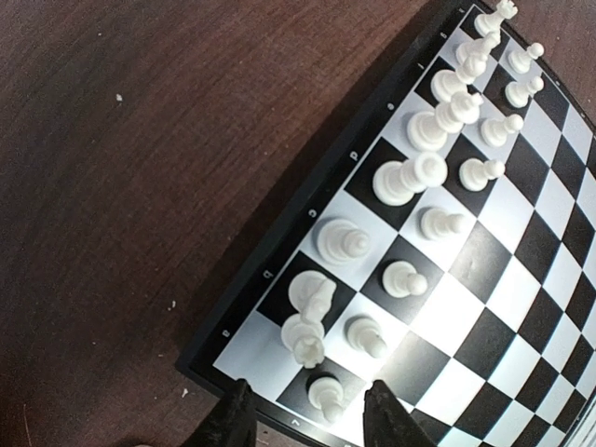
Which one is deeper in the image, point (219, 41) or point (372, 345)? My answer is point (219, 41).
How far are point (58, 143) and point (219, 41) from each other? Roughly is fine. It comes to 0.11 meters.
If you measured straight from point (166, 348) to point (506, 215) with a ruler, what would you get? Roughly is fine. Around 0.19 meters.
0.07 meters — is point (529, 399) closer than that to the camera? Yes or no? No
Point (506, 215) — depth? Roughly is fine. Estimated at 0.14 meters.
